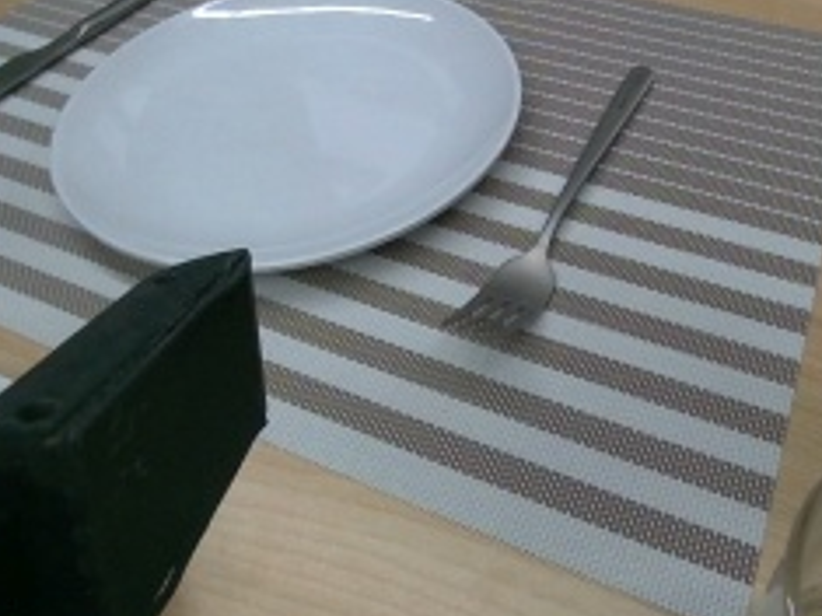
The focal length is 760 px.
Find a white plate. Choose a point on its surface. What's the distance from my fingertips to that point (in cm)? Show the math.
Where the fingertips would meet: pixel (582, 291), depth ~ 11.2 cm
White plate: pixel (295, 120), depth ~ 34.4 cm
Ahead = object depth - fingertip depth = 34.4 - 11.2 = 23.2 cm
Right of the fingertips ~ -11.1 cm
Down from the fingertips ~ -6.0 cm
Total distance = sqrt(ahead**2 + right**2 + down**2) = sqrt(23.2**2 + (-11.1)**2 + (-6.0)**2) = 26.4 cm
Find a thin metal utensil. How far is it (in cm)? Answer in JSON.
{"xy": [26, 64], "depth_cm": 38.1}
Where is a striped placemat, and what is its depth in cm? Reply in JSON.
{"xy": [582, 439], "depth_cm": 23.9}
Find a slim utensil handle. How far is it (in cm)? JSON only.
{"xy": [634, 85], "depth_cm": 36.0}
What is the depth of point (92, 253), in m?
0.298
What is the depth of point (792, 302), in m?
0.273
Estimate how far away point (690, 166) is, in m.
0.323
